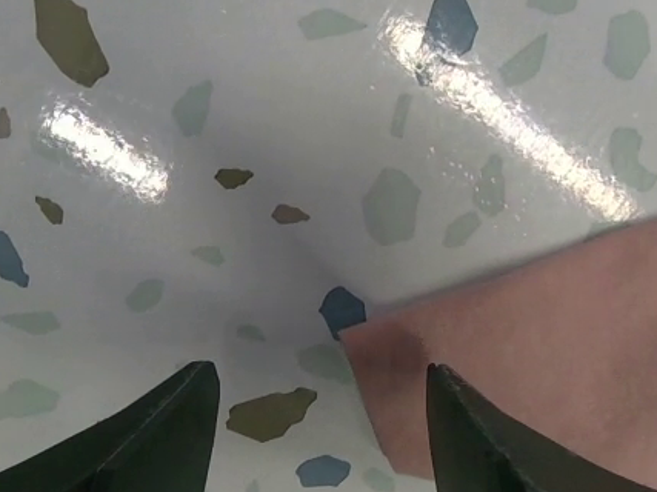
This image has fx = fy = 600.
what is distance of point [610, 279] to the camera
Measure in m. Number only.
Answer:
0.160
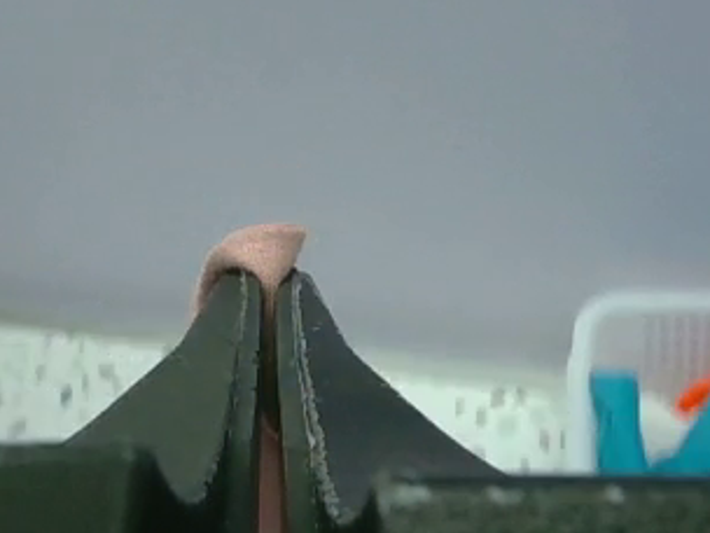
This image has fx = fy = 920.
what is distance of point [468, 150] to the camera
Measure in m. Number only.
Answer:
0.669
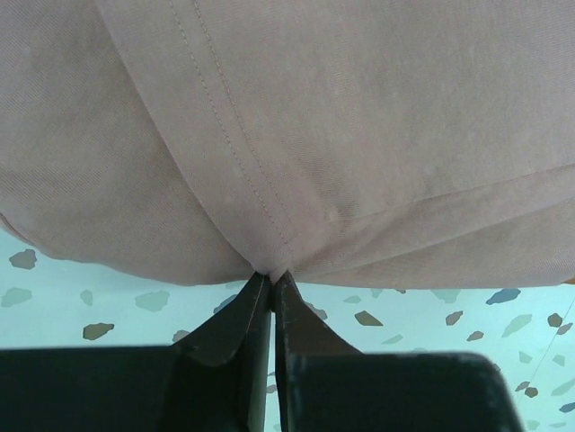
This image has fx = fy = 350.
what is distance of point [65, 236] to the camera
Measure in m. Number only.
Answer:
0.126
